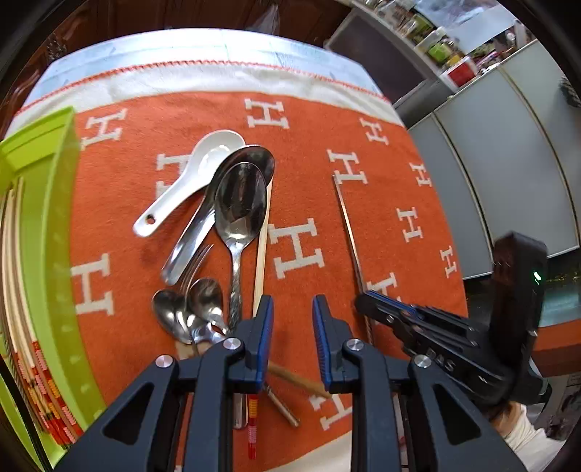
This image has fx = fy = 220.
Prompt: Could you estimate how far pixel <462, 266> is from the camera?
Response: 0.558 m

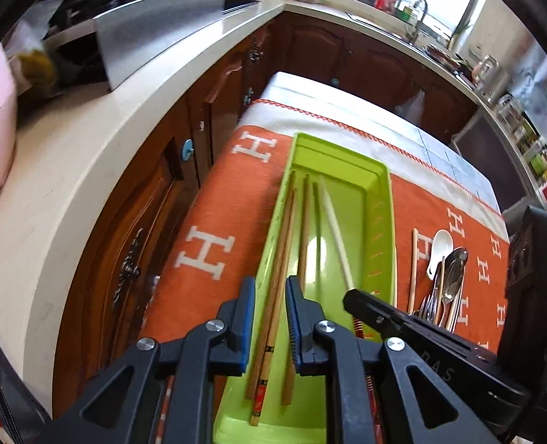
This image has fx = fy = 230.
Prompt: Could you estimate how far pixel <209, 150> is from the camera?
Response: 0.465 m

